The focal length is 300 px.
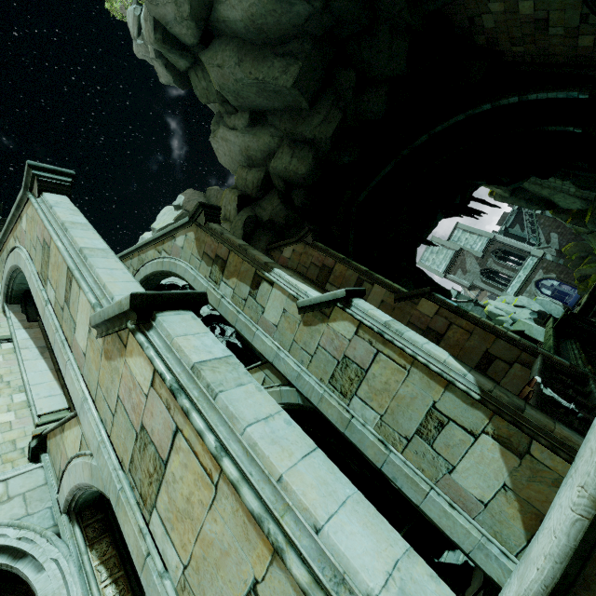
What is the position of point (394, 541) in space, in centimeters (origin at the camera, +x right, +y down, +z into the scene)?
(63, 159, 195)

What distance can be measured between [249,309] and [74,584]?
20.6ft

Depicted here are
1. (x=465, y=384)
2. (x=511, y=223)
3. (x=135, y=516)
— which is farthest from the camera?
(x=511, y=223)

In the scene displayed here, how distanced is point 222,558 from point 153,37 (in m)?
17.2

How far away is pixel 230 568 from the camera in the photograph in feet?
7.59

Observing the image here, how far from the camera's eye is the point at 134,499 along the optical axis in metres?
3.46

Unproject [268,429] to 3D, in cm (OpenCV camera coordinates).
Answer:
(-24, 106, 240)

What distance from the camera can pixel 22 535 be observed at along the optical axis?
5.59 m

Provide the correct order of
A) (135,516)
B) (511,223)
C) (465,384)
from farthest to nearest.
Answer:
(511,223) > (465,384) > (135,516)

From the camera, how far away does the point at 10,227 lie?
908cm

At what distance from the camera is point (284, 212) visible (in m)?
16.4

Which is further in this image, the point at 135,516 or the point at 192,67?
the point at 192,67

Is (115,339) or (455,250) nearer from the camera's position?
(115,339)

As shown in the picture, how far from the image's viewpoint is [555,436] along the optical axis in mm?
4340

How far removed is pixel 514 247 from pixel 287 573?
51.9m

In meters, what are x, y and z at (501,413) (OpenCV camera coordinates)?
(3.16, 1.80, 4.62)

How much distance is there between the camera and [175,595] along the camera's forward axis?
287 centimetres

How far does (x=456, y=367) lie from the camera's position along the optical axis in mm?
5195

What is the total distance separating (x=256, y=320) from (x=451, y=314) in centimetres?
686

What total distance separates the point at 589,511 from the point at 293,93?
1407cm

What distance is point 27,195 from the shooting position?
6824 mm

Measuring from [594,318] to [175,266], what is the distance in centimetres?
3097

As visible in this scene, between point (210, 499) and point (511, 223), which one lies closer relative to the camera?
point (210, 499)
